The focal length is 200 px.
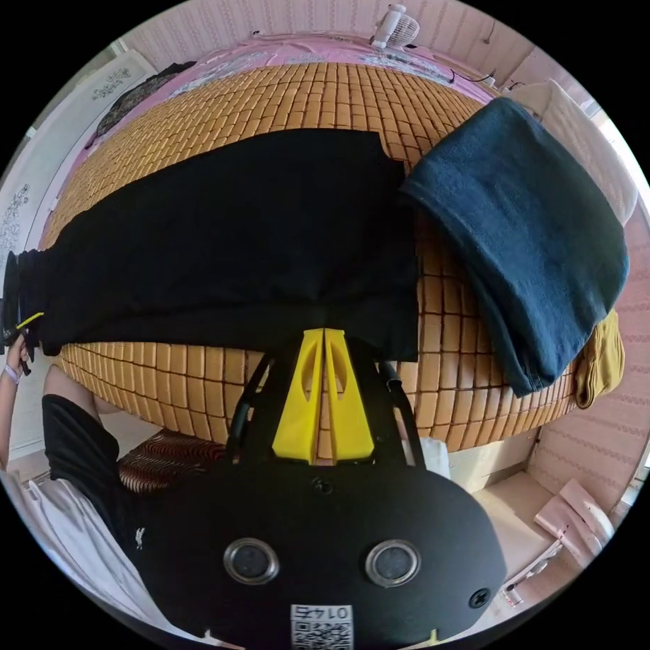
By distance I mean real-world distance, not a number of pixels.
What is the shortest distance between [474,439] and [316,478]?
246 millimetres

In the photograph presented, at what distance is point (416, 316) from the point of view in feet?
0.600

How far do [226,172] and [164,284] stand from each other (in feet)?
0.515

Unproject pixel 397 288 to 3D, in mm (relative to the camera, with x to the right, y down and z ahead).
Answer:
(69, -35, 181)

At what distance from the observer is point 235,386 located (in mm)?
182

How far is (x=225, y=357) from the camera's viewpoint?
18.4 centimetres

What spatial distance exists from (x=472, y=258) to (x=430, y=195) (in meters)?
0.064

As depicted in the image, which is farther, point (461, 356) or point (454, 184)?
point (461, 356)

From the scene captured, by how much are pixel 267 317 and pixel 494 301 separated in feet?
0.687

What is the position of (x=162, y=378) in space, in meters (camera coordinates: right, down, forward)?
(-0.194, 0.062, 0.184)

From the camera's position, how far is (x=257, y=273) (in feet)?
0.604

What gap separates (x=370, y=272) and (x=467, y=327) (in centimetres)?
12.3

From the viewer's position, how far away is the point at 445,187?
0.429ft

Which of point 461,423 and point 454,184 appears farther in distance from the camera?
point 461,423

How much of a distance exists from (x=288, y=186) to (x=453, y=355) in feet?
0.830

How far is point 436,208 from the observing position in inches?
5.29

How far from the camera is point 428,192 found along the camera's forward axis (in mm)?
135

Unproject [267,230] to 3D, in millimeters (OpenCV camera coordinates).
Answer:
(-58, -96, 184)

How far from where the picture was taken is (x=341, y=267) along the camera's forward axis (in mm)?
183

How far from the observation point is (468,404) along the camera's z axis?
0.578 feet
